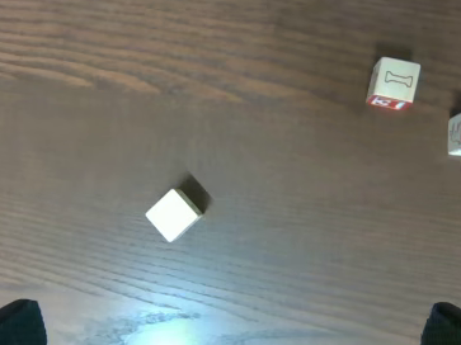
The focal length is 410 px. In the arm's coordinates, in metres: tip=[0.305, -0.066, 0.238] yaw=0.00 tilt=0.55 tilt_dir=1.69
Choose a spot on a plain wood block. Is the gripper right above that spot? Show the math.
Plain wood block: pixel (173, 213)
Going straight down, the gripper lands at: (250, 243)
Offset right in the image ≈ -0.058 m
Offset up in the image ≈ 0.024 m
Image right, in the arm's axes = (cos(yaw), sin(yaw)) = (cos(0.00), sin(0.00)) = (1.000, 0.000)
Image up, in the arm's axes = (-sin(yaw), cos(yaw)) = (0.000, 1.000)
Move = offset right × image right + offset up × image up = -0.058 × (1.000, 0.000) + 0.024 × (0.000, 1.000) = (-0.058, 0.024) m
Goal = tip + move = (0.305, -0.066) + (-0.058, 0.024) = (0.247, -0.042) m
Length of the move = √((-0.058)² + 0.024²) = 0.063 m
Lined up (within 0.02 m)? 0.063 ≥ 0.02, so no
